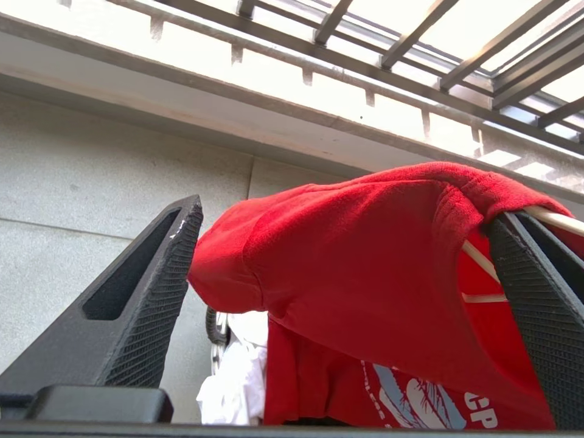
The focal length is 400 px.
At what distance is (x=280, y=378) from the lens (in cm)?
50.9

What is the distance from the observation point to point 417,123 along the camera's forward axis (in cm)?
80.0

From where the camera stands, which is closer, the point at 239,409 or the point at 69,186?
the point at 239,409

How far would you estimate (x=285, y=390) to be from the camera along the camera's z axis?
50.4cm

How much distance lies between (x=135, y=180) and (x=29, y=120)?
23.1 cm

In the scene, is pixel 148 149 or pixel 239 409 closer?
pixel 239 409

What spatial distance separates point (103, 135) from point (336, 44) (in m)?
0.515

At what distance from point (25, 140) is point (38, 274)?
26.6 centimetres

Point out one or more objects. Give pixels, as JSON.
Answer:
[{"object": "red shoulder", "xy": [345, 261]}]

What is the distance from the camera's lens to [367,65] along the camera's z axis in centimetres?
72.8

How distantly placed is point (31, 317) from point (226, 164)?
0.486 meters

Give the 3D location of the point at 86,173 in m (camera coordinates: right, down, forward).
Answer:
(-0.418, -0.094, 0.822)

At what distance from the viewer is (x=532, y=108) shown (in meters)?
0.832

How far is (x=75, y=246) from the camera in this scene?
2.571ft

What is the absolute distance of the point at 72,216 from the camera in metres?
0.794

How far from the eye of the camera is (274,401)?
0.502 metres

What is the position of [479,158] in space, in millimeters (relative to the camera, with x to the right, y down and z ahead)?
(406, -131, 835)
